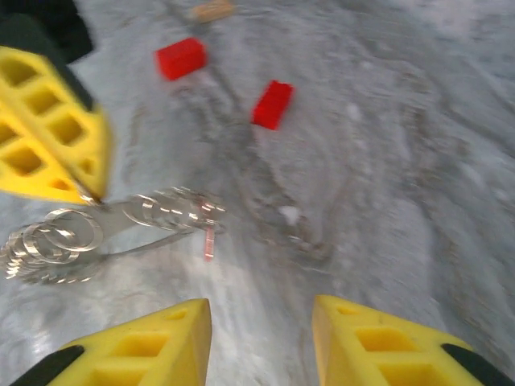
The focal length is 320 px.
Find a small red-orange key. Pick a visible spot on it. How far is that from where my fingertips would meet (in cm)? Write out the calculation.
Where the fingertips would meet: pixel (262, 312), depth ≈ 9.3 cm
Small red-orange key: pixel (208, 241), depth ≈ 28.3 cm
Ahead = object depth − fingertip depth = 28.3 − 9.3 = 19.0 cm
Right of the fingertips ≈ -4.6 cm
Down from the fingertips ≈ 0.8 cm
Distance = √(ahead² + right² + down²) = √(19.0² + (-4.6)² + 0.8²) = 19.6 cm
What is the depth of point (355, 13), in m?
0.55
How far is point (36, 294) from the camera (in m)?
0.25
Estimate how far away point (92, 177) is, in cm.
12.7
